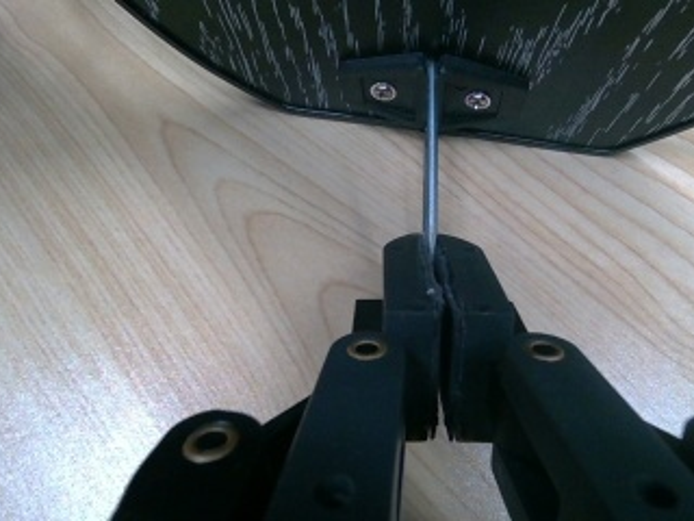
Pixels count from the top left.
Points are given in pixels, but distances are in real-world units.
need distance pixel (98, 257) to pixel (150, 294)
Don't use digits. two centimetres
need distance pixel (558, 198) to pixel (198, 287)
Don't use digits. ten centimetres
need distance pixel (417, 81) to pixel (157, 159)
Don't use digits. eight centimetres
